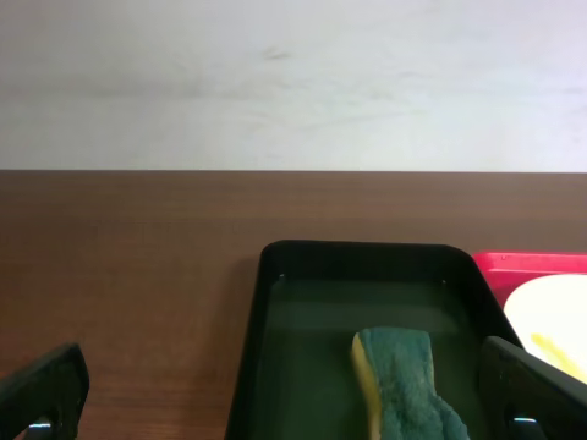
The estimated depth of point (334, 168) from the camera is 63 cm.
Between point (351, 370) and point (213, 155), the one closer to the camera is point (351, 370).
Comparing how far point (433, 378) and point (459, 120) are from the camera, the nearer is point (433, 378).
